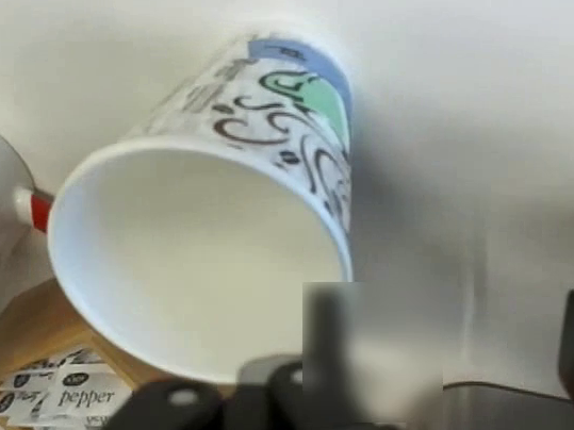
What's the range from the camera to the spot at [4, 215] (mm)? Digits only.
334
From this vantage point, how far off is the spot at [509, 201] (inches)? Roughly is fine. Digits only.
13
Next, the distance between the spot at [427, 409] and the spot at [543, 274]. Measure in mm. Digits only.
106
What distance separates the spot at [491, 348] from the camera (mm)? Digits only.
369
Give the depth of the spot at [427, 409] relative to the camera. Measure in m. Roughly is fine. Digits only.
0.40
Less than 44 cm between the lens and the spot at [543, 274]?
yes
